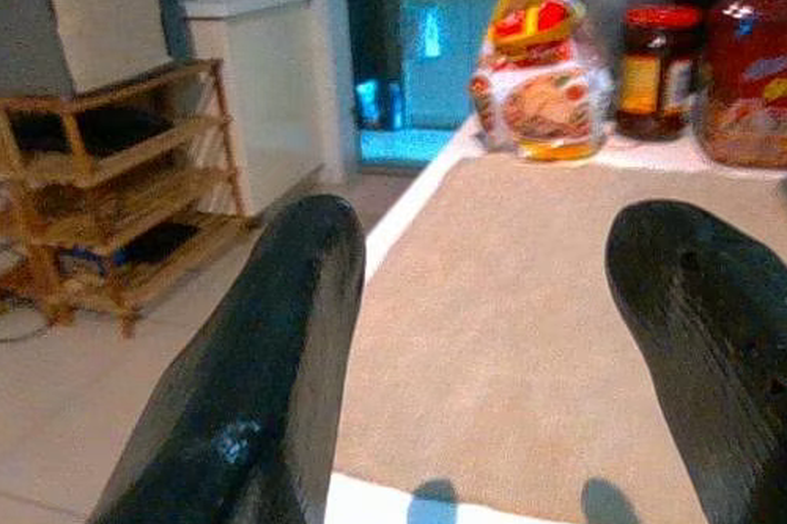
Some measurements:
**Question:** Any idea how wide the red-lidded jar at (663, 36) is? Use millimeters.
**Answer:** 56 mm wide.

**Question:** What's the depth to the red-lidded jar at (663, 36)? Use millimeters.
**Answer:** It's roughly 509 mm from the lens.

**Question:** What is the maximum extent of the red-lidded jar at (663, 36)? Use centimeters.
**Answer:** 10.9 cm, roughly.

